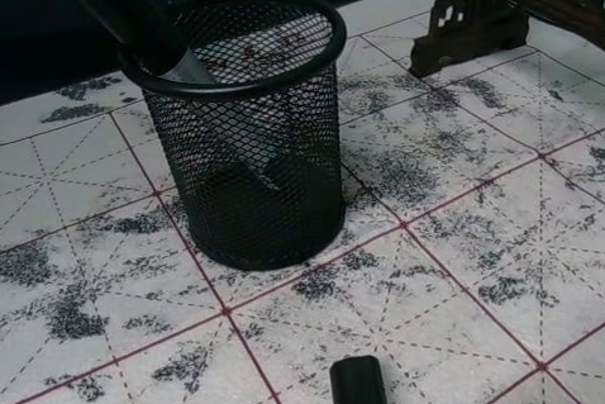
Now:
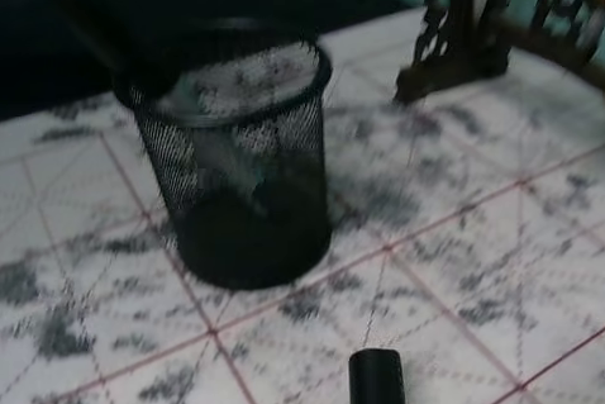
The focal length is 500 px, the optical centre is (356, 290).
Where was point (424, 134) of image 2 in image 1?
[440, 108]
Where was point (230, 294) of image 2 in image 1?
[243, 273]
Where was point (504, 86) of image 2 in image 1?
[523, 57]
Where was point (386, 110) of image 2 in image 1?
[401, 83]
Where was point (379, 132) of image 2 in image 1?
[393, 106]
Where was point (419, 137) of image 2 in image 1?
[435, 110]
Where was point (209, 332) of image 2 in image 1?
[222, 312]
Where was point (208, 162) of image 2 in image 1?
[217, 139]
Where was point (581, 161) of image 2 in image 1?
out of view
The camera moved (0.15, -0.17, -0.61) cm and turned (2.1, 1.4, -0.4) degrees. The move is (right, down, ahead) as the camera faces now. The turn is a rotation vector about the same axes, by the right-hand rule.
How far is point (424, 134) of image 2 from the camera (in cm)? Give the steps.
Same point in image 1: (440, 108)
Lens distortion: small
With the camera's turn undone = (440, 108) rotated by (-2.1, -1.4, 0.4) degrees = (428, 130)
Disparity in x = 428 − 424 = 4 px, too small to triangulate
Estimated depth ≈ 33.9 cm
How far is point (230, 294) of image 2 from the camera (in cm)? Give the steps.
Same point in image 1: (243, 273)
Lens distortion: small
With the camera's turn undone = (243, 273) rotated by (-2.1, -1.4, 0.4) degrees = (230, 290)
Disparity in y = 290 − 294 = -4 px, too small to triangulate
Estimated depth ≈ 24.7 cm
